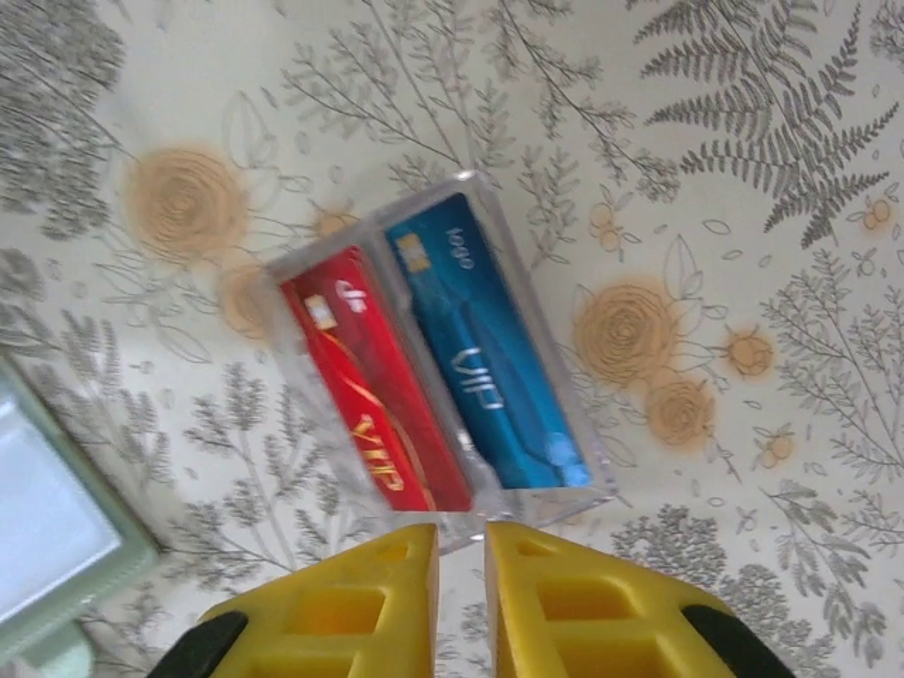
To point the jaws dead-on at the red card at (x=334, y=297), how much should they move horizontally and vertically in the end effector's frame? left 3.8 cm, then up 1.2 cm
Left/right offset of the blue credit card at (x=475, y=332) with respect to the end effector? right 0.5 cm
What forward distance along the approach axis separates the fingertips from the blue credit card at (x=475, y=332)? 7.9 cm
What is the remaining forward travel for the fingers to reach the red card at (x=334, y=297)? 8.8 cm
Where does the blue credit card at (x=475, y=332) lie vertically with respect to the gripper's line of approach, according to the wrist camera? up 0.4 cm
